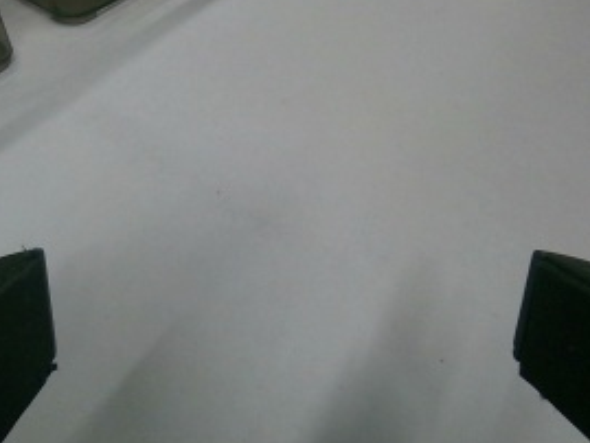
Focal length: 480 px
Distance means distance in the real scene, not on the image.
1. Length of the straight line joining point [534, 12] and point [84, 301]? Round it.
10 in
2. Camera distance of point [5, 185]? Round it.
5 in
3. What's the distance between point [290, 99] and point [60, 433]? Round it.
5 in
4. Depth check: which is nearer the camera, point [481, 172] or point [84, 301]?
Point [84, 301]
5. Point [290, 99] and point [137, 191]: which of them is farther from the lens?
Point [290, 99]
